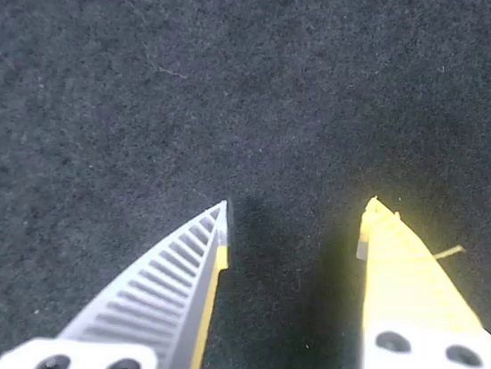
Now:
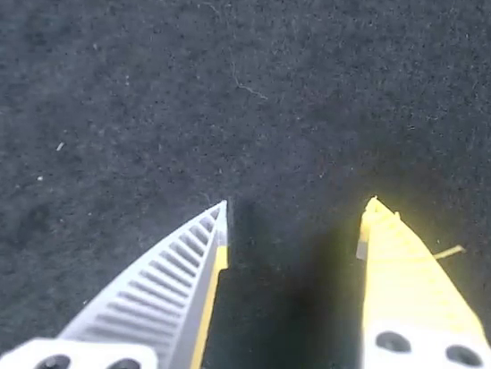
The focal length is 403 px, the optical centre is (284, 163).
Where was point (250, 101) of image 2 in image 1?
[173, 84]
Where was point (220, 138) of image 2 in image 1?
[148, 127]
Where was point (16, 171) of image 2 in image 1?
out of view
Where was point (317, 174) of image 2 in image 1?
[257, 149]
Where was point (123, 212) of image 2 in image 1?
[60, 217]
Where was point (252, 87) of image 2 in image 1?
[173, 69]
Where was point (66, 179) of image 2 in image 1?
out of view
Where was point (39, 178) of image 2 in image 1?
out of view
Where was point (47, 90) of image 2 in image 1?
out of view
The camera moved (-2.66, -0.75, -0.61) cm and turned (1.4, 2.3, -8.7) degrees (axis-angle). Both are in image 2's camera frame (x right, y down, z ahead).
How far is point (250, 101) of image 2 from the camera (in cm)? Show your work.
In image 1: (173, 84)
Lens distortion: small
Without the rotation = (173, 84) rotated by (-1.4, -2.3, 8.7) degrees = (169, 76)
Shift in x = 169 - 250 = -81 px
Pixels from centre = 169 - 284 = -115 px
Depth = (focal length · move right - pixels from centre · move ahead) / shift = (403 · (-2.66) - (-115) · (-0.61)) / (-81) = (-1071.98 - 70.15) / (-81) = -1142.13 / (-81) = 14.1 cm
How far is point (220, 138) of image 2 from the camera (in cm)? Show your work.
In image 1: (148, 127)
Lens distortion: small
Without the rotation = (148, 127) rotated by (-1.4, -2.3, 8.7) degrees = (137, 115)
Shift in x = 137 - 220 = -83 px
Pixels from centre = 137 - 284 = -147 px
Depth = (focal length · move right - pixels from centre · move ahead) / shift = (403 · (-2.66) - (-147) · (-0.61)) / (-83) = (-1071.98 - 89.67) / (-83) = -1161.65 / (-83) = 14.0 cm
